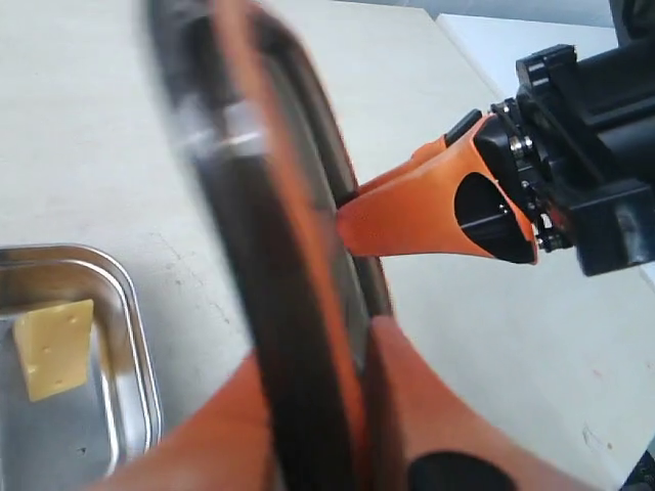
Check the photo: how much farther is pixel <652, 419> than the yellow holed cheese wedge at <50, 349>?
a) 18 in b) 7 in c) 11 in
c) 11 in
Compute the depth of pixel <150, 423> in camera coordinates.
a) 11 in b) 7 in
a) 11 in
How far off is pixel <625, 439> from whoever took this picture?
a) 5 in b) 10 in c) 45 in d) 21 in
d) 21 in
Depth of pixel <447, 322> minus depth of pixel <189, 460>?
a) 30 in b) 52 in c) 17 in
c) 17 in
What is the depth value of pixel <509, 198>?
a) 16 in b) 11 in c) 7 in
c) 7 in
